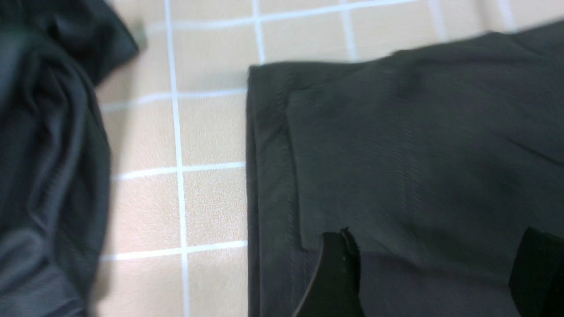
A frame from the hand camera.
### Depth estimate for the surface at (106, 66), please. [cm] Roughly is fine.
20 cm

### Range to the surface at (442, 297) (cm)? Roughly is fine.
17 cm

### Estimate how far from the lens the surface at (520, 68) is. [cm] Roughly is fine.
19 cm

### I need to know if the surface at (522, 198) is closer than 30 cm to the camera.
Yep

